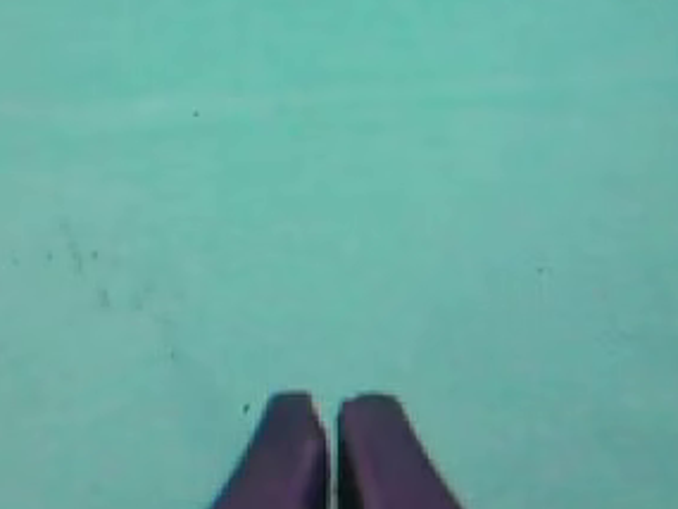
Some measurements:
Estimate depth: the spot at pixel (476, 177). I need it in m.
0.347 m

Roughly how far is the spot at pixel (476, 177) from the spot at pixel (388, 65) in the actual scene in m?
0.067 m

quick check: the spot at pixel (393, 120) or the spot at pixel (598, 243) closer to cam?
the spot at pixel (598, 243)

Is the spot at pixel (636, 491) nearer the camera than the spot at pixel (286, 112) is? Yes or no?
yes

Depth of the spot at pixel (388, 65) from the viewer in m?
0.394 m

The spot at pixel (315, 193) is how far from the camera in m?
0.351 m

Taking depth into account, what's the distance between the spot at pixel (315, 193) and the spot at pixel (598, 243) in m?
0.085 m

